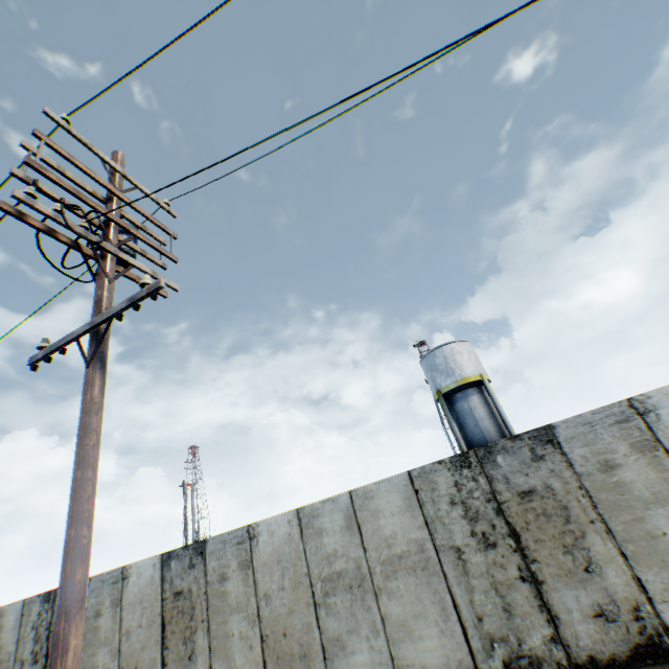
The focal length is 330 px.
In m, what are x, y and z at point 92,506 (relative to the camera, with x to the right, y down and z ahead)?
(-2.36, 1.67, 3.26)

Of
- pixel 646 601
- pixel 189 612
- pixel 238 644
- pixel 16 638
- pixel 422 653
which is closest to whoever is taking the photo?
pixel 646 601

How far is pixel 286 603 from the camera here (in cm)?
620

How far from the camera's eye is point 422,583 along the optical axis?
17.9 ft

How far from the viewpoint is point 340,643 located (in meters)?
5.62

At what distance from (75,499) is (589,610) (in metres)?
6.49

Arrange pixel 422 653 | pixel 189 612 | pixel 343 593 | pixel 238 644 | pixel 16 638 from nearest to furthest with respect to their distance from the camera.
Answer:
pixel 422 653 → pixel 343 593 → pixel 238 644 → pixel 189 612 → pixel 16 638

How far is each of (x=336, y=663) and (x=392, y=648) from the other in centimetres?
104

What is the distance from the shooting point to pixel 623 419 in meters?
5.16

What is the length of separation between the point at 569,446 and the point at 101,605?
34.8 ft

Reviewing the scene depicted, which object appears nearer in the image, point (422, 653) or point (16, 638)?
point (422, 653)

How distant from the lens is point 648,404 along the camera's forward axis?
16.7 ft

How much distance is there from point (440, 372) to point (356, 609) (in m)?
19.8

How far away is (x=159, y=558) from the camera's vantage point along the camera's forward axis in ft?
25.2

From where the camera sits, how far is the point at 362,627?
18.3ft

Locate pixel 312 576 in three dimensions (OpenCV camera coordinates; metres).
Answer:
(-0.42, 4.48, 6.19)

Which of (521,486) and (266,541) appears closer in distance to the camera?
(521,486)

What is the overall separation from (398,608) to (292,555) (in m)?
2.14

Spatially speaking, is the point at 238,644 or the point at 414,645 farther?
the point at 238,644

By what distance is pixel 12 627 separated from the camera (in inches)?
346

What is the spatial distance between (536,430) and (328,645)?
506cm

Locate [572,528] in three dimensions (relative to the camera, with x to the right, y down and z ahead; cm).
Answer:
(351, 286, 494)

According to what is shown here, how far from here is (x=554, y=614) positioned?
4.69 meters
